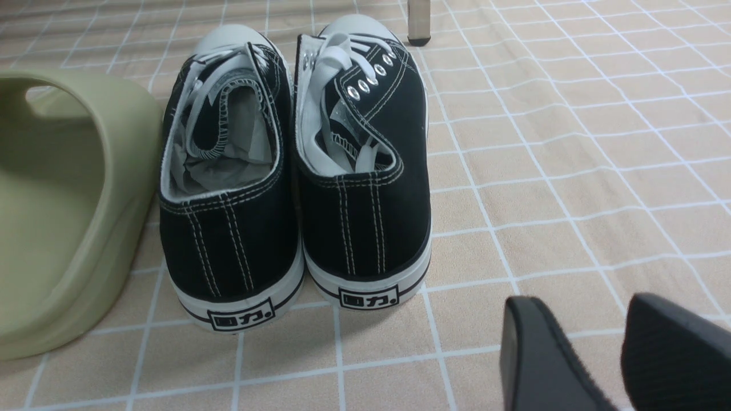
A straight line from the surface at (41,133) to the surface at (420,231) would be 28.8cm long.
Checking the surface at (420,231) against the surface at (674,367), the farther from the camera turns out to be the surface at (420,231).
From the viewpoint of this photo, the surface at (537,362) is 8.7cm away.
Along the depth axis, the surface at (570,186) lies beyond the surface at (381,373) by 8.6cm.
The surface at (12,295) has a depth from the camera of 27.0cm.
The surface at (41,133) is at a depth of 36.8cm.
